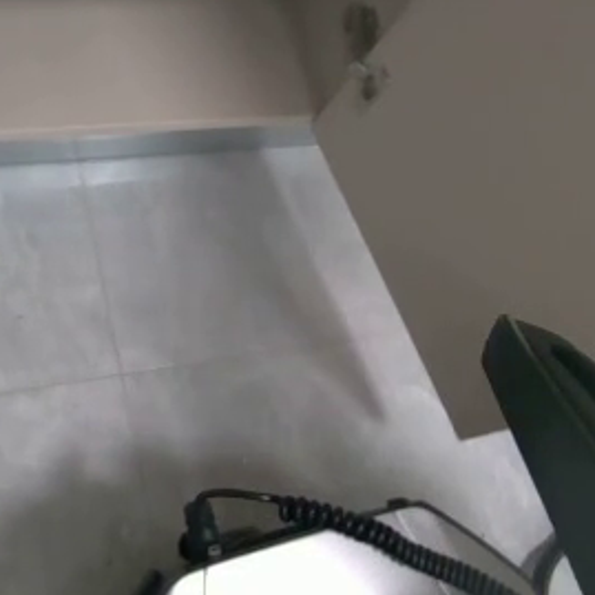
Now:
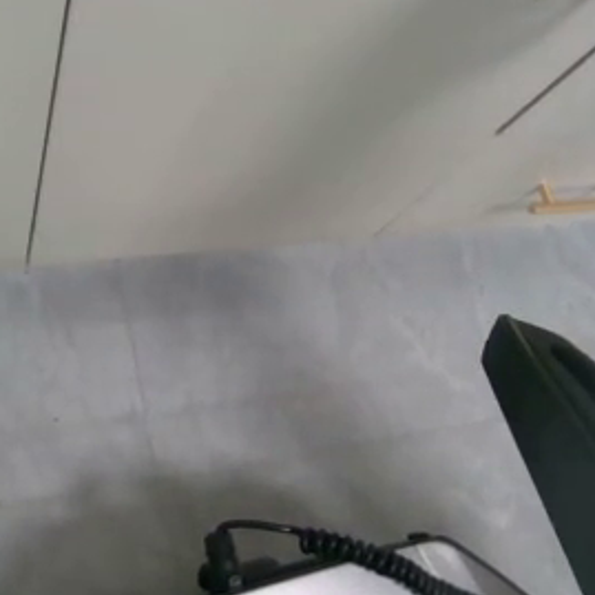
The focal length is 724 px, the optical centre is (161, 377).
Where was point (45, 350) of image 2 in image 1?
[8, 250]
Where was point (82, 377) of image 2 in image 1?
[46, 276]
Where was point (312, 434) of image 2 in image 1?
[275, 333]
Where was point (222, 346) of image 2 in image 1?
[184, 248]
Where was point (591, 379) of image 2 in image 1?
on the gripper
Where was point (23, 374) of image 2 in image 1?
out of view
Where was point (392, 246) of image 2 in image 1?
hidden
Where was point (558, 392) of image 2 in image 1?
on the gripper
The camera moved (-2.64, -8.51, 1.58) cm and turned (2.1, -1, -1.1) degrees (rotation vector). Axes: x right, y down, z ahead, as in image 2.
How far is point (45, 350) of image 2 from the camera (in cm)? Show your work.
In image 1: (8, 250)
Lens distortion: small
With the camera's turn undone = (8, 250) rotated by (-2.1, 1, 1.1) degrees = (24, 275)
Shift in y = 275 - 350 = -75 px
Pixels from centre = 275 - 377 = -102 px
Depth = (focal length × move down - pixels from centre × move ahead) / shift = (724 × (-8.51) - (-102) × 1.58) / (-75) = (-6161.24 - (-161.16)) / (-75) = -6000.08 / (-75) = 80.0 cm
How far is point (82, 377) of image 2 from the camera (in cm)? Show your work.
In image 1: (46, 276)
Lens distortion: small
With the camera's turn undone = (46, 276) rotated by (-2.1, 1, 1.1) degrees = (61, 301)
Shift in y = 301 - 377 = -76 px
Pixels from centre = 301 - 377 = -76 px
Depth = (focal length × move down - pixels from centre × move ahead) / shift = (724 × (-8.51) - (-76) × 1.58) / (-76) = (-6161.24 - (-120.08)) / (-76) = -6041.16 / (-76) = 79.5 cm
